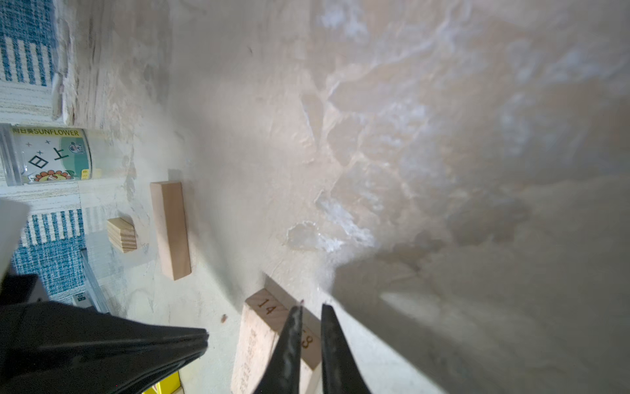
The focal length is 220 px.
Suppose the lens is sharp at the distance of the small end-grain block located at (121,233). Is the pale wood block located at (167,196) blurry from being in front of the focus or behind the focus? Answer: In front of the focus
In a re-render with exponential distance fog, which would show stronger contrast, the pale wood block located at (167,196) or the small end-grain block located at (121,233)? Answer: The pale wood block
